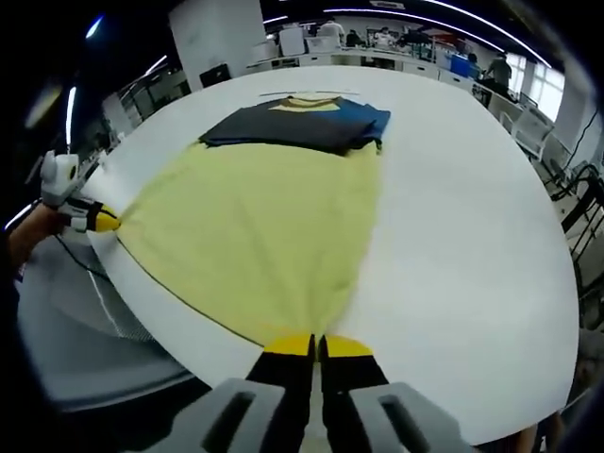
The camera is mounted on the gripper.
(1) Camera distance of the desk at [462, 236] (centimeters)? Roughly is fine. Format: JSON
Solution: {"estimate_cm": 14}
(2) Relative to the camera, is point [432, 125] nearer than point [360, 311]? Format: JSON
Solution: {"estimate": false}
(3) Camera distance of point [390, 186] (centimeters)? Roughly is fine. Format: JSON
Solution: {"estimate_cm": 19}
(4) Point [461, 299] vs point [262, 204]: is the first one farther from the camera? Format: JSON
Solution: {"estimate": false}
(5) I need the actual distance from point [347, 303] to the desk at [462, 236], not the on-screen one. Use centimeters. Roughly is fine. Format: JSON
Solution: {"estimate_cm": 12}
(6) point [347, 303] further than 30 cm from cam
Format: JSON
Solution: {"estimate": false}
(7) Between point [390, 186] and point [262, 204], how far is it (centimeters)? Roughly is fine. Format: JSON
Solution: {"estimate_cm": 13}
